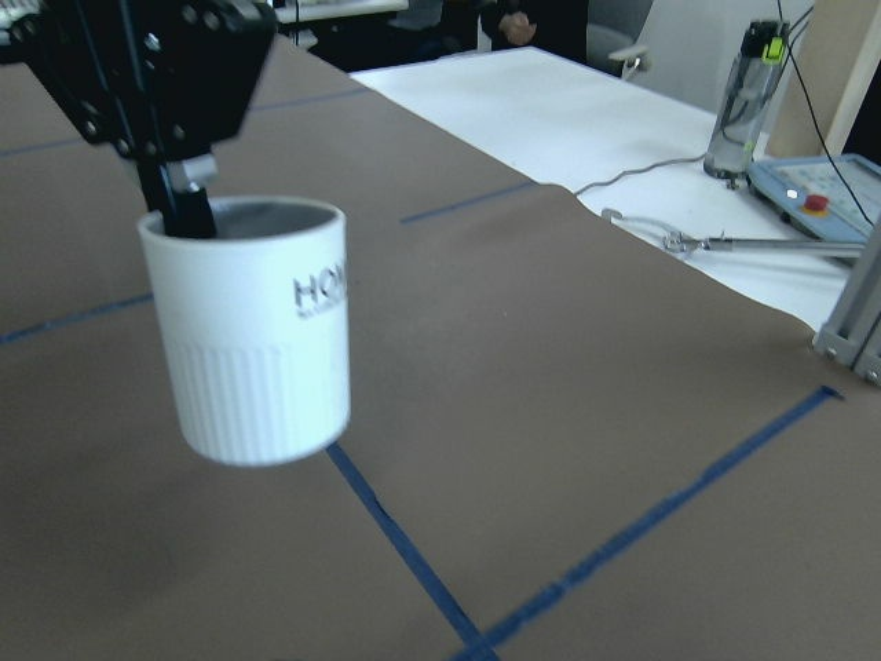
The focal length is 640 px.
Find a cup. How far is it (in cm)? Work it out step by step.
Location: (252, 309)
Opposite edges: (161, 333), (347, 328)
Span in pixels = sqrt((347 - 161)**2 + (333 - 328)**2) = 186 px
Actual span ~ 8.5 cm
Distance from the camera = focal length * actual span / span in pixels = 640 * 8.5 / 186 = 29.2 cm
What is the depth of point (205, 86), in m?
0.27
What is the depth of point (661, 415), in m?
0.46
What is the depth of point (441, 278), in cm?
59.9
